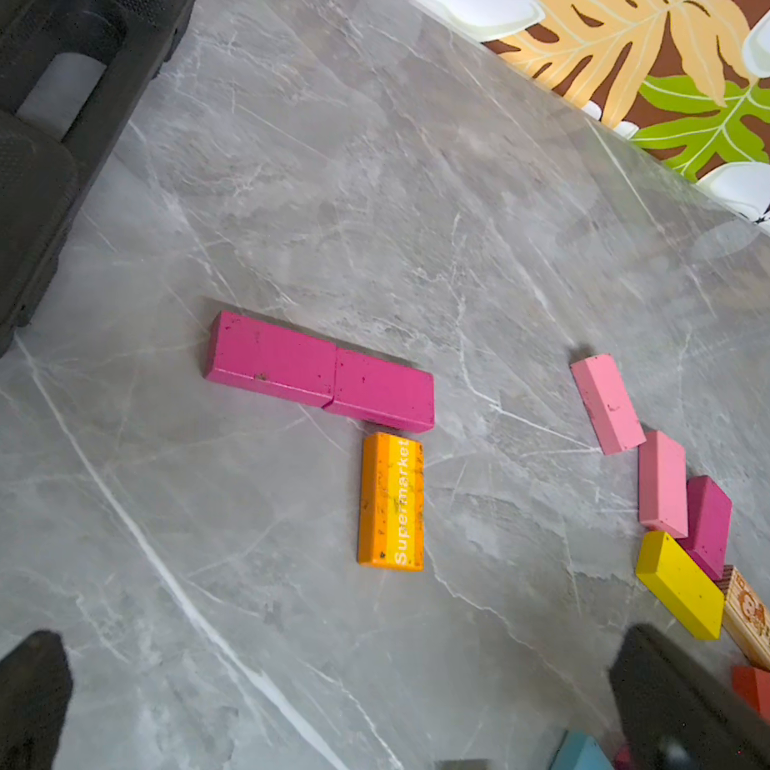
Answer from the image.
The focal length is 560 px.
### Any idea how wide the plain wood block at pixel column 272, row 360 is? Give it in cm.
3.0cm

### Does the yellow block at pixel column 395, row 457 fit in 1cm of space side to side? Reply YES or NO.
NO

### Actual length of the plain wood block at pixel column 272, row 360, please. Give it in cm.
6.0cm

